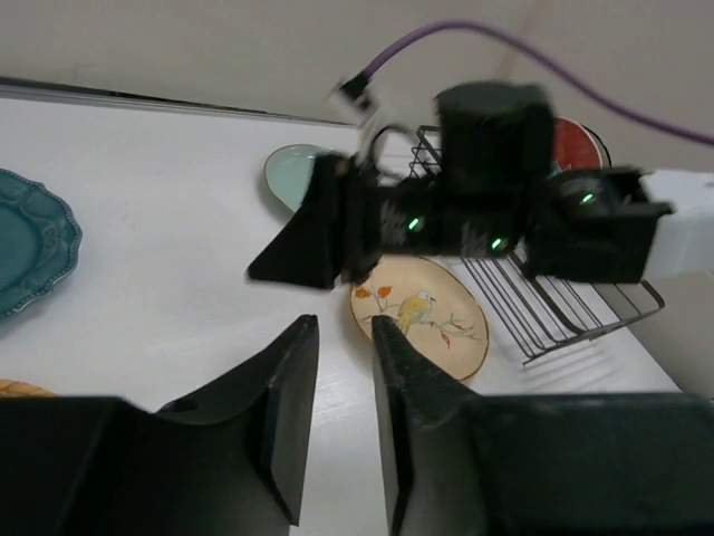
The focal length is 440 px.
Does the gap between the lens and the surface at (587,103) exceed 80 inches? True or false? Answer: false
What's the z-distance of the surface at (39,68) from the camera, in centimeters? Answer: 57.7 centimeters
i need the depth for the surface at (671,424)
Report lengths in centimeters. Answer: 3.2 centimeters
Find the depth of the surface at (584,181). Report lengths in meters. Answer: 0.290 meters
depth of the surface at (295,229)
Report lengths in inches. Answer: 12.8 inches
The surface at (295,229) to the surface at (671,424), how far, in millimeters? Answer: 304 millimeters
